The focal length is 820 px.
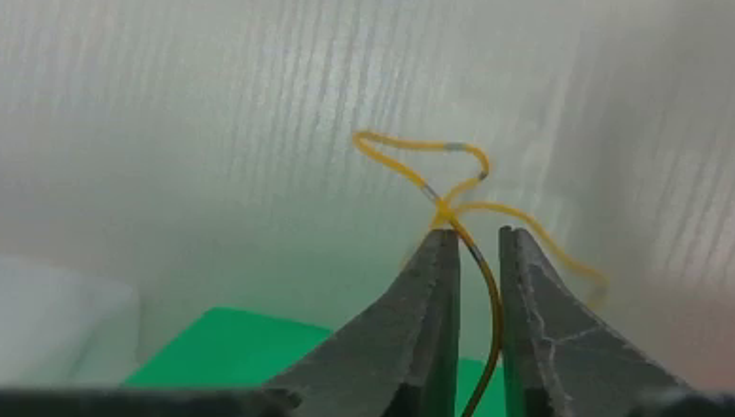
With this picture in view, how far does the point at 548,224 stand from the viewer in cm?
20.1

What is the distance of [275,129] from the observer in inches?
8.37

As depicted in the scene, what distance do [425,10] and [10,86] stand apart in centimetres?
11.3

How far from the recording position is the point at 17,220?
238 mm

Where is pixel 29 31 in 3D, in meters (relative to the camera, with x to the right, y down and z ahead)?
(-0.086, -0.046, 0.223)

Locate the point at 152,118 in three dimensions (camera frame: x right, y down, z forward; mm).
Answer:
(-54, -24, 220)

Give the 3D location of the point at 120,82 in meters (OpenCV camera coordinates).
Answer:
(-0.063, -0.033, 0.220)

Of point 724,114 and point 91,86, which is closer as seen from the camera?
point 724,114

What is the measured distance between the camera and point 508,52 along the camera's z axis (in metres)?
0.192

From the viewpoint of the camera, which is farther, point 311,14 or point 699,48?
point 311,14

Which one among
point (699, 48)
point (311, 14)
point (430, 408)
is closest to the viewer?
point (430, 408)

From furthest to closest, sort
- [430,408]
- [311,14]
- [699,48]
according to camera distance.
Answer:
[311,14], [699,48], [430,408]

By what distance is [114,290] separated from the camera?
0.744 feet

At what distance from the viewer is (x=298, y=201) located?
0.708ft

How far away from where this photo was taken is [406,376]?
0.084 m

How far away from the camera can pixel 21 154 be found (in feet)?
0.762

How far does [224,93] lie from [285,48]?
2.0cm

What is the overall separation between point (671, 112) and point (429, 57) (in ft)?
0.197

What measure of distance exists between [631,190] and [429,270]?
3.66 inches

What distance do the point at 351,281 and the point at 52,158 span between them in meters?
0.086

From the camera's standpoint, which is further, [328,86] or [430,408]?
[328,86]

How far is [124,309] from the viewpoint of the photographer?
22.3 cm

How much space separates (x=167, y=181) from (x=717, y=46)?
0.143m
